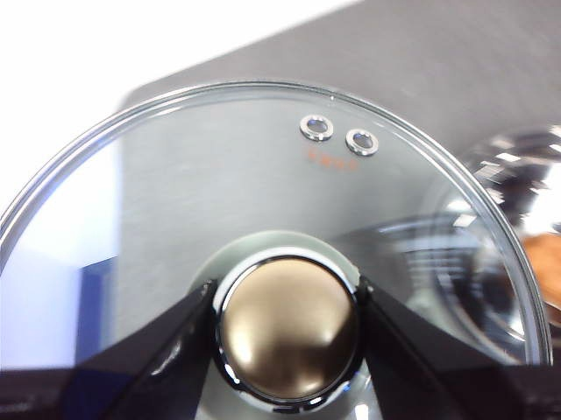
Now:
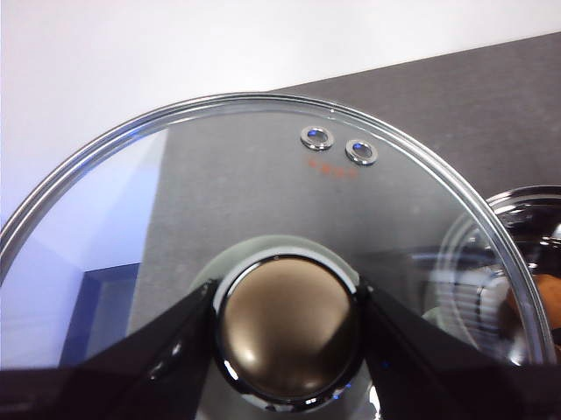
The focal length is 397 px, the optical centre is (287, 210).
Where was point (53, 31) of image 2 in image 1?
out of view
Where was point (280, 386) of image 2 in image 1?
moved
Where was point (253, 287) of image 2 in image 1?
moved
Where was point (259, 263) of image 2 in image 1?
moved
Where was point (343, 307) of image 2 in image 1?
moved
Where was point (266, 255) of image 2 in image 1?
moved
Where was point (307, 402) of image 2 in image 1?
moved
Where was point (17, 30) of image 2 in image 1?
out of view
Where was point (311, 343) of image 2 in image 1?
moved
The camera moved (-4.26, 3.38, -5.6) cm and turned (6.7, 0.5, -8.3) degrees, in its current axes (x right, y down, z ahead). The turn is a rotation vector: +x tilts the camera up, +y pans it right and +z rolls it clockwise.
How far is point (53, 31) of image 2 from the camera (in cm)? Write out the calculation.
Same point in image 1: out of view, so can't triangulate
Depth ~ 68.5 cm
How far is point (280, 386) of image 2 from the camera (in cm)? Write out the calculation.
Same point in image 1: it moved, so can't triangulate
Depth ~ 9.9 cm
